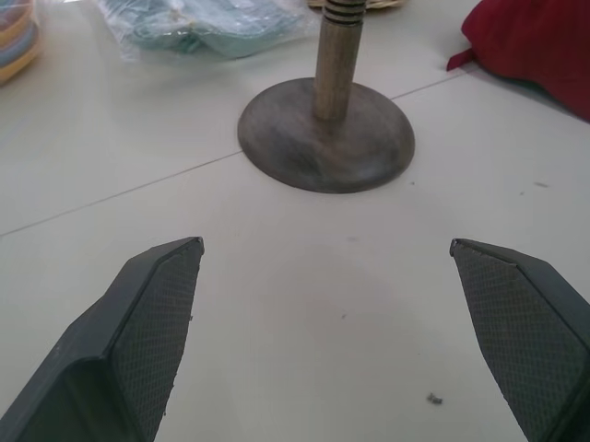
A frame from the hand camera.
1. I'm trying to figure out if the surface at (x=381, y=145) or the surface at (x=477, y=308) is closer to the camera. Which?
the surface at (x=477, y=308)
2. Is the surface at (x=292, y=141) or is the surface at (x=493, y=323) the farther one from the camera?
the surface at (x=292, y=141)
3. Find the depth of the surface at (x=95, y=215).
0.249m
